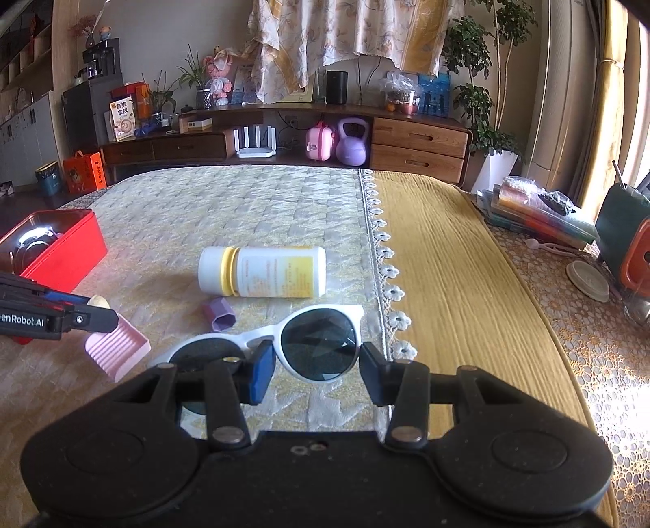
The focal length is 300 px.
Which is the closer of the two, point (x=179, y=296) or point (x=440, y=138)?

Point (x=179, y=296)

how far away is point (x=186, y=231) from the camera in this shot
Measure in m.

Roughly 0.37m

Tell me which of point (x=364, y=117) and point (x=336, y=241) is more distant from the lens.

Point (x=364, y=117)

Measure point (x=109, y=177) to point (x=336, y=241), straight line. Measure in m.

Roughly 2.41m

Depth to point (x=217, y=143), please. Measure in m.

Roughly 1.62m

